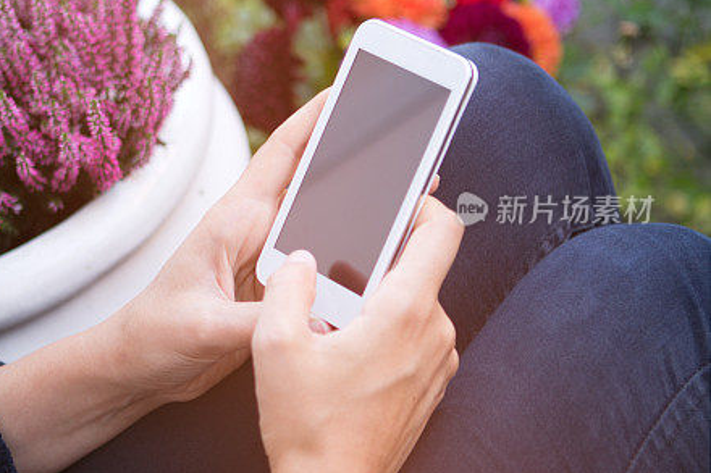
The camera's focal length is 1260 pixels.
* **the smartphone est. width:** 5.8 centimetres
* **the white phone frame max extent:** 13.8 centimetres
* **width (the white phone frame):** 5.9 centimetres
